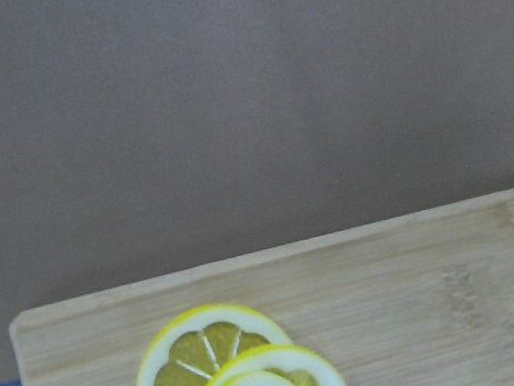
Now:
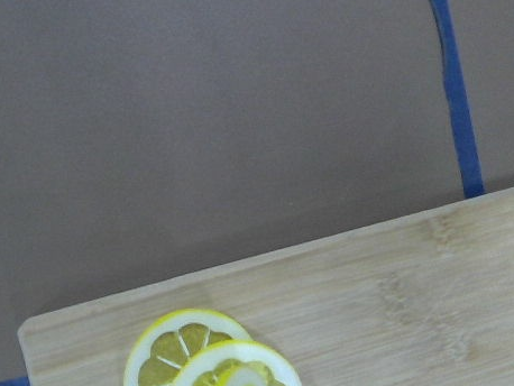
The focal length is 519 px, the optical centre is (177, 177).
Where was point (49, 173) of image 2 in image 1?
[50, 139]
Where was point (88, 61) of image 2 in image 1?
[97, 6]
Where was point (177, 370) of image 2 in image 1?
[204, 379]
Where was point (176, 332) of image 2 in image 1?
[200, 332]
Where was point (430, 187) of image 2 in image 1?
[501, 165]
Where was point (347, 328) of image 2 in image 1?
[405, 330]
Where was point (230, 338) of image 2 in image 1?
[266, 341]
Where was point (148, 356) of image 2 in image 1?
[166, 360]
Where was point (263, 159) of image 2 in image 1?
[304, 128]
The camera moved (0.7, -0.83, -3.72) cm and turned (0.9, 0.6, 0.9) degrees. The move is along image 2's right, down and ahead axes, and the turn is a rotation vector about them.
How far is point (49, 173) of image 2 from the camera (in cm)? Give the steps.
Same point in image 1: (50, 139)
Lens distortion: small
Corrected for the turn = (50, 139) rotated by (-0.9, -0.6, -0.9) degrees = (44, 149)
Shift in y = 149 − 173 = -24 px
Pixels from centre = 149 − 177 = -28 px
Depth = (focal length × move down − pixels from centre × move ahead) ÷ shift = (519 × (-0.83) − (-28) × (-3.72)) ÷ (-24) = (-430.77 − 104.16) ÷ (-24) = -534.93 ÷ (-24) = 22.3 cm
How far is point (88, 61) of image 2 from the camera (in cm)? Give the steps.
Same point in image 1: (97, 6)
Lens distortion: small
Corrected for the turn = (97, 6) rotated by (-0.9, -0.6, -0.9) degrees = (89, 16)
Shift in y = 16 − 61 = -45 px
Pixels from centre = 16 − 177 = -161 px
Depth = (focal length × move down − pixels from centre × move ahead) ÷ shift = (519 × (-0.83) − (-161) × (-3.72)) ÷ (-45) = (-430.77 − 598.92) ÷ (-45) = -1029.69 ÷ (-45) = 22.9 cm
